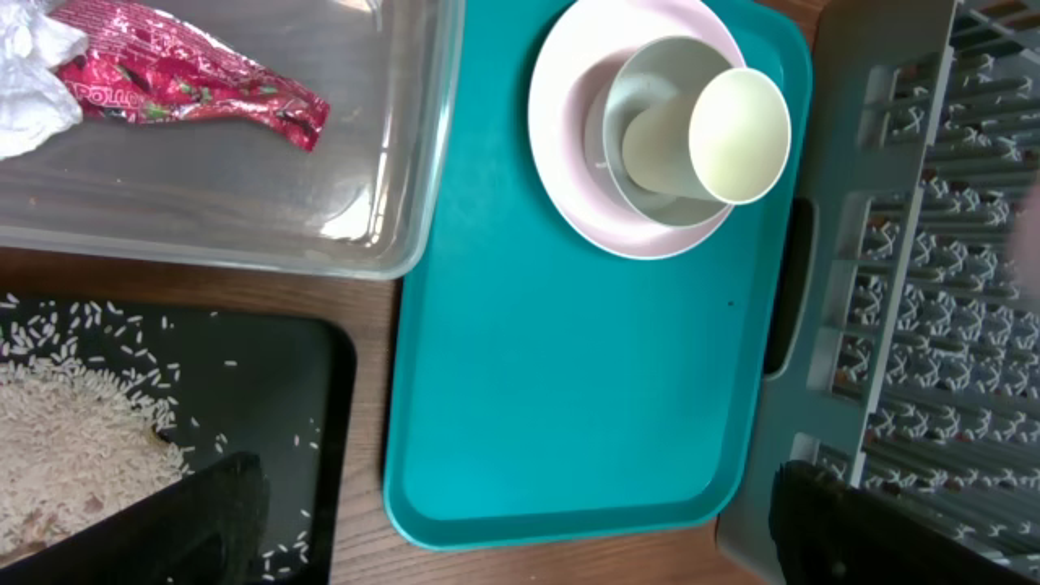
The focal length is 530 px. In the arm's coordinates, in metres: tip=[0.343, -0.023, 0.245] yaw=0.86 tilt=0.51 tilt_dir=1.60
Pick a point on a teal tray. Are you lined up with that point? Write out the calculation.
Teal tray: at (579, 368)
Where the gripper would land: (363, 302)
Gap right in the image ≈ 0.150 m
Gap up in the image ≈ -0.055 m
Image right, in the arm's axes = (cos(yaw), sin(yaw)) = (cos(0.86), sin(0.86)) = (0.652, 0.758)
Image up, in the arm's axes = (-sin(yaw), cos(yaw)) = (-0.758, 0.652)
Move = gap right * image right + gap up * image up = 0.150 * (0.652, 0.758) + (-0.055) * (-0.758, 0.652) = (0.139, 0.078) m
Goal = tip + move = (0.343, -0.023) + (0.139, 0.078) = (0.482, 0.055) m
Length of the move = sqrt(0.139^2 + 0.078^2) = 0.159 m
Lined up (within 0.02 m)? 0.159 >= 0.02, so no
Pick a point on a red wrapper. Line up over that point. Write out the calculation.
Red wrapper: at (156, 73)
Where the gripper would land: (363, 302)
Gap right in the image ≈ -0.095 m
Gap up in the image ≈ 0.117 m
Image right, in the arm's axes = (cos(yaw), sin(yaw)) = (cos(0.86), sin(0.86)) = (0.652, 0.758)
Image up, in the arm's axes = (-sin(yaw), cos(yaw)) = (-0.758, 0.652)
Move = gap right * image right + gap up * image up = -0.095 * (0.652, 0.758) + 0.117 * (-0.758, 0.652) = (-0.151, 0.004) m
Goal = tip + move = (0.343, -0.023) + (-0.151, 0.004) = (0.192, -0.019) m
Length of the move = sqrt((-0.151)^2 + 0.004^2) = 0.151 m
Lined up before moving (within 0.02 m)? 0.151 >= 0.02, so no
